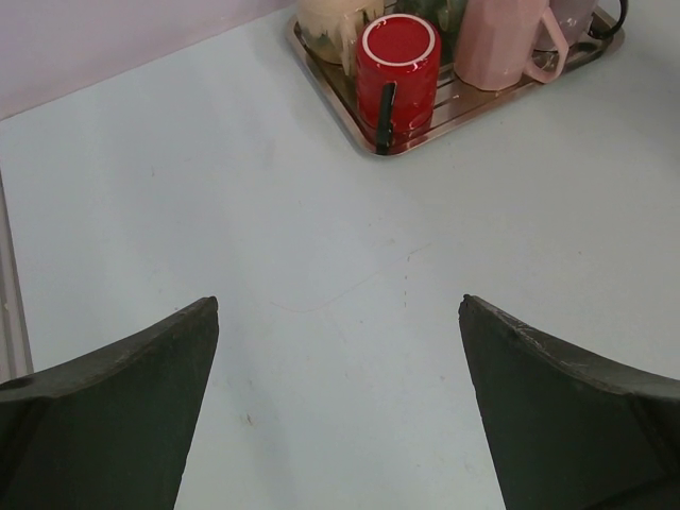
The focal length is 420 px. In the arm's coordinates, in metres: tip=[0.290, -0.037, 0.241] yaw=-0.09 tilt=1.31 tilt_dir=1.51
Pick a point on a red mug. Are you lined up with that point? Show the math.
Red mug: pixel (400, 45)
Spot straight below the gripper: (367, 388)
Gap right in the image ≈ 0.043 m
Gap up in the image ≈ 0.306 m
Image right, in the arm's axes = (cos(yaw), sin(yaw)) = (cos(-0.09), sin(-0.09)) = (0.996, -0.090)
Image up, in the arm's axes = (-sin(yaw), cos(yaw)) = (0.090, 0.996)
Move = gap right × image right + gap up × image up = 0.043 × (0.996, -0.090) + 0.306 × (0.090, 0.996) = (0.070, 0.301) m
Target = tip + move = (0.290, -0.037) + (0.070, 0.301) = (0.360, 0.264) m
Length of the move = √(0.070² + 0.301²) = 0.309 m
Lined up (within 0.02 m)? 0.309 ≥ 0.02, so no
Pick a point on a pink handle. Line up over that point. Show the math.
Pink handle: pixel (532, 69)
Spot straight below the gripper: (367, 388)
Gap right in the image ≈ 0.190 m
Gap up in the image ≈ 0.329 m
Image right, in the arm's axes = (cos(yaw), sin(yaw)) = (cos(-0.09), sin(-0.09)) = (0.996, -0.090)
Image up, in the arm's axes = (-sin(yaw), cos(yaw)) = (0.090, 0.996)
Move = gap right × image right + gap up × image up = 0.190 × (0.996, -0.090) + 0.329 × (0.090, 0.996) = (0.219, 0.311) m
Target = tip + move = (0.290, -0.037) + (0.219, 0.311) = (0.509, 0.274) m
Length of the move = √(0.219² + 0.311²) = 0.380 m
Lined up already (within 0.02 m)? 0.380 ≥ 0.02, so no
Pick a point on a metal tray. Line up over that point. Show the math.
Metal tray: pixel (461, 103)
Spot straight below the gripper: (367, 388)
Gap right in the image ≈ 0.114 m
Gap up in the image ≈ 0.306 m
Image right, in the arm's axes = (cos(yaw), sin(yaw)) = (cos(-0.09), sin(-0.09)) = (0.996, -0.090)
Image up, in the arm's axes = (-sin(yaw), cos(yaw)) = (0.090, 0.996)
Move = gap right × image right + gap up × image up = 0.114 × (0.996, -0.090) + 0.306 × (0.090, 0.996) = (0.141, 0.295) m
Target = tip + move = (0.290, -0.037) + (0.141, 0.295) = (0.431, 0.258) m
Length of the move = √(0.141² + 0.295²) = 0.327 m
Lined up already (within 0.02 m)? 0.327 ≥ 0.02, so no
